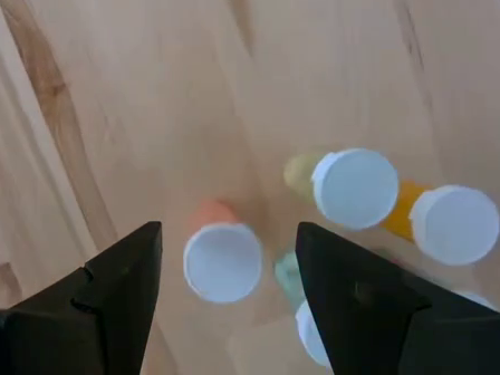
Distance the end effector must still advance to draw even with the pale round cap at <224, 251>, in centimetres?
0.7 cm
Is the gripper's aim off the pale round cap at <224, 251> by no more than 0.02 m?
yes
